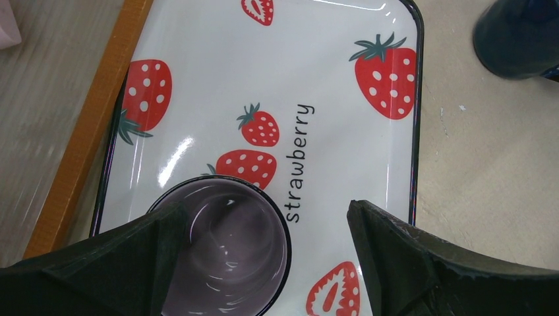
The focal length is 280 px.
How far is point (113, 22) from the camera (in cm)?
26.4
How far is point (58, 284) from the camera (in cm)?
6.6
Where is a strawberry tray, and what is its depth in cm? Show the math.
Location: (270, 93)
Endpoints: (107, 148), (417, 161)
Apparent size = √((417 − 107)² + (161 − 148)²) = 310 px
Actual size ≈ 27.0 cm
Distance from the camera = focal length × actual size / apparent size = 280 × 27.0 / 310 = 24.4 cm
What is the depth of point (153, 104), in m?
0.254
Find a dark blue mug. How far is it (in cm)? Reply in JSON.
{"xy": [517, 26], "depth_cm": 24.5}
